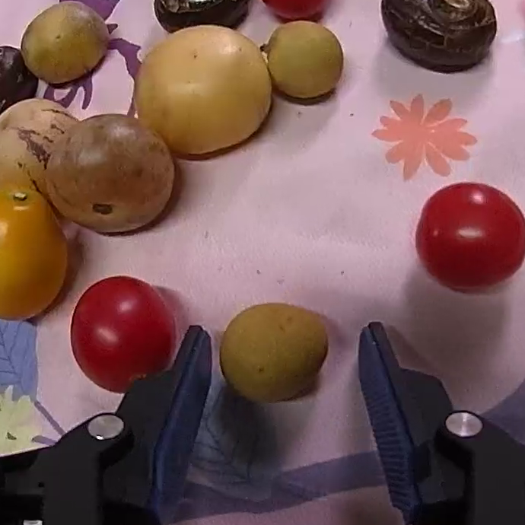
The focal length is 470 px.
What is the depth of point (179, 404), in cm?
8.8
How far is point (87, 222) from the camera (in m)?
0.14
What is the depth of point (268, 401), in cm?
11.6
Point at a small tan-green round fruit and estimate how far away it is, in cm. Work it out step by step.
Pixel: (273, 348)
Edge pixels: (220, 352), (326, 352)
Size in pixels = 326 - 220 = 106 px
Physical size ≈ 2.7 cm
Depth = focal length × physical size / size in pixels = 470 × 2.7 / 106 = 12.0 cm
